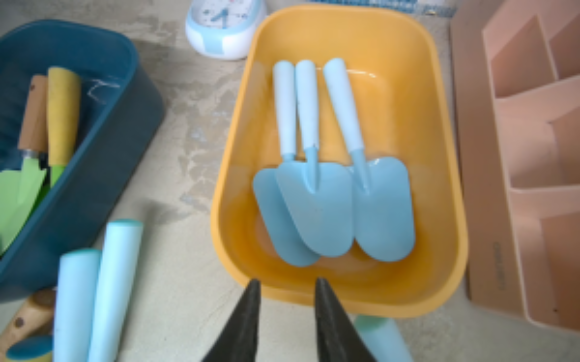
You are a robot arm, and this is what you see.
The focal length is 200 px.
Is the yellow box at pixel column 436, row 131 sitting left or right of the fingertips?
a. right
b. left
a
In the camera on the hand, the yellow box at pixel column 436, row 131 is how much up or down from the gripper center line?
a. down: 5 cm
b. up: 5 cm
b
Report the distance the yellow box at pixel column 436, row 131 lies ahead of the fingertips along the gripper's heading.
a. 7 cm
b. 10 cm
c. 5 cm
b
